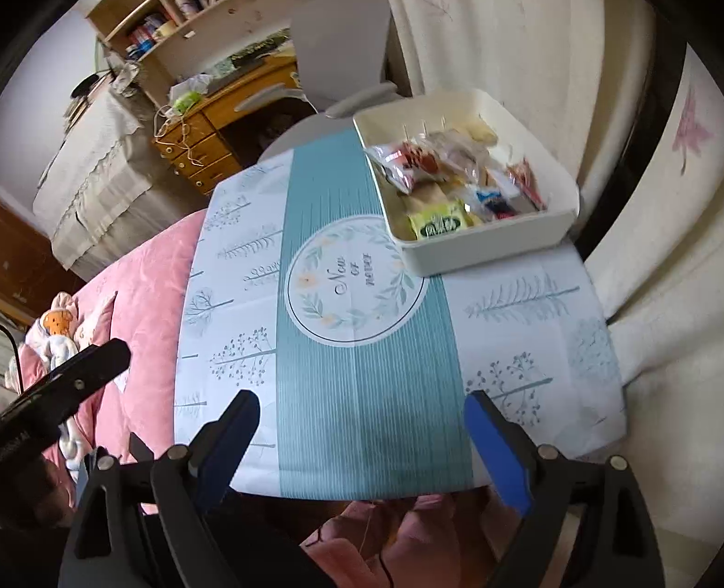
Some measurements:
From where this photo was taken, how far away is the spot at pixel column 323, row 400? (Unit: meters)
Estimated at 0.311 m.

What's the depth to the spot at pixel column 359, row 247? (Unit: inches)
I'd estimate 15.3 in.

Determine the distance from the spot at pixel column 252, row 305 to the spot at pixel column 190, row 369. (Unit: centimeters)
About 15.5 cm.

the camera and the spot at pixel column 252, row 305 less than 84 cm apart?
yes

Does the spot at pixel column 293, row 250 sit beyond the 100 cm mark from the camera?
no

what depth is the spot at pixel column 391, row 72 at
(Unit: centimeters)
Depth: 66.0 cm.

